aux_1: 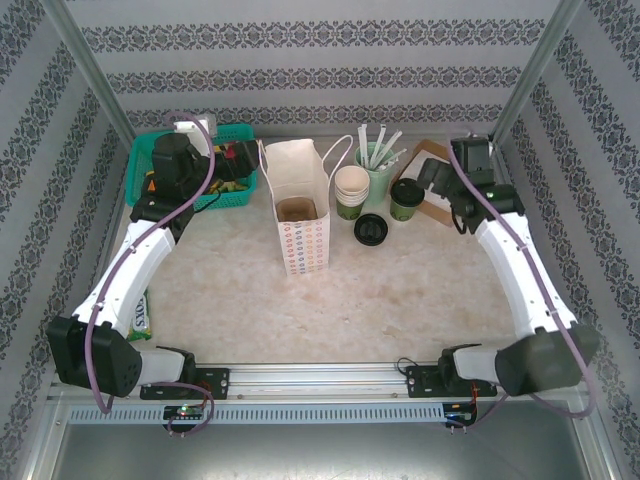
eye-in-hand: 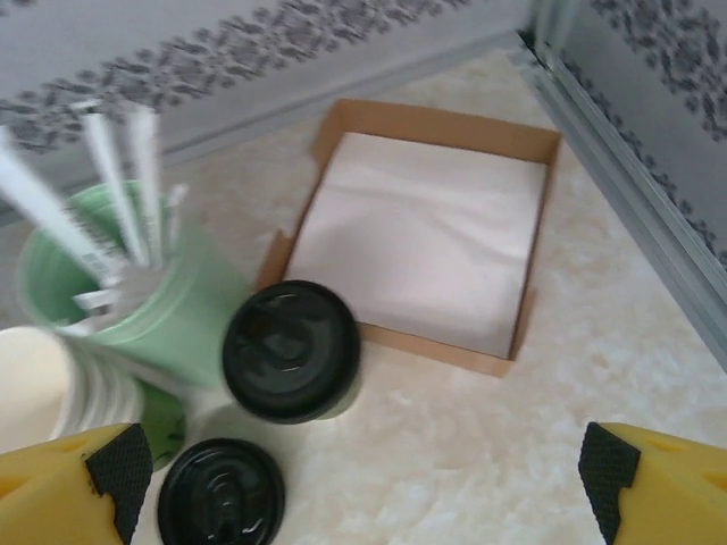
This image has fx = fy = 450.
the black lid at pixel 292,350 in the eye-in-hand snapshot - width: 0.082 metres.
